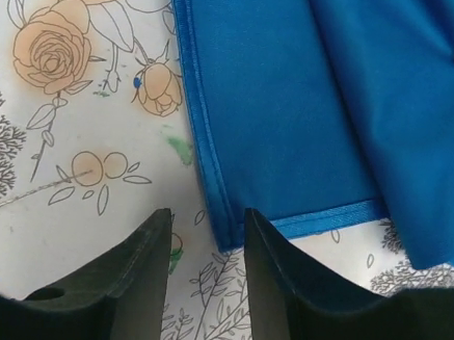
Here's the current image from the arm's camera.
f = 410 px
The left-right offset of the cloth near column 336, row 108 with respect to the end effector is 5.0 cm right.
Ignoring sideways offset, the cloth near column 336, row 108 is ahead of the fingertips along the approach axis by 3.8 cm.
